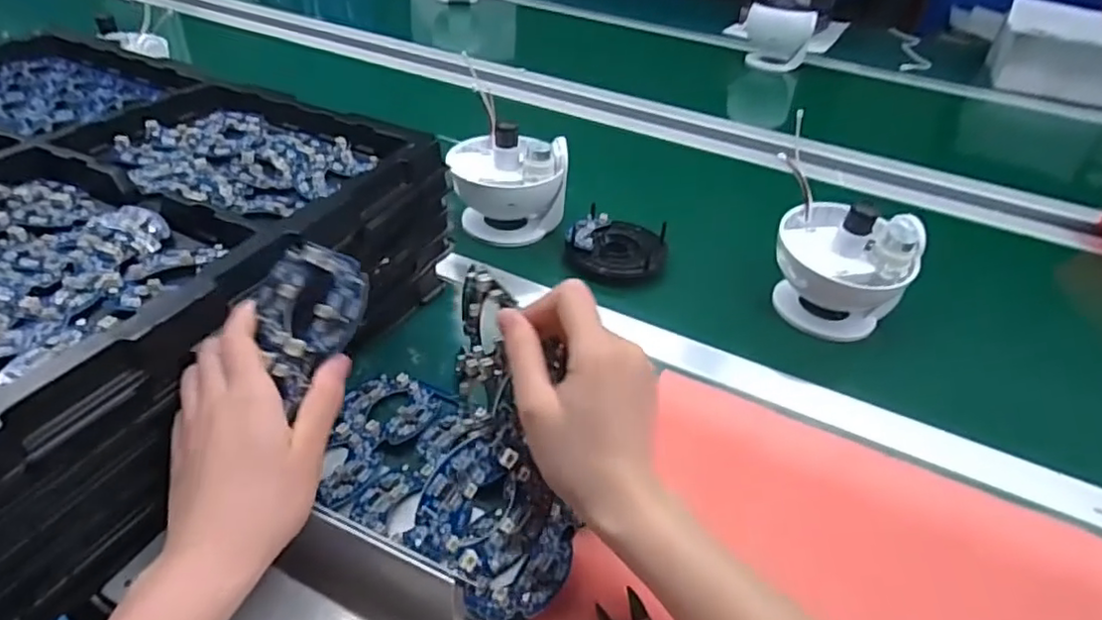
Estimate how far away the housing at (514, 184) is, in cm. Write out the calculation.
Edge pixels: (505, 122), (505, 247)
Physical size ~ 13.2 cm
Size in pixels = 247 - 122 = 125 px
Focal length ~ 640 px
Depth = focal length * physical size / size in pixels = 640 * 13.2 / 125 = 67.6 cm
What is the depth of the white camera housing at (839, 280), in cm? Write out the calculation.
Edge pixels: (775, 250), (925, 250)
Physical size ~ 14.0 cm
Size in pixels = 925 - 775 = 150 px
Depth = focal length * physical size / size in pixels = 640 * 14.0 / 150 = 59.7 cm
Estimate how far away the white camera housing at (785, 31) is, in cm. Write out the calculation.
Edge pixels: (744, 26), (816, 26)
Physical size ~ 13.9 cm
Size in pixels = 816 - 744 = 72 px
Depth = focal length * physical size / size in pixels = 640 * 13.9 / 72 = 123.6 cm
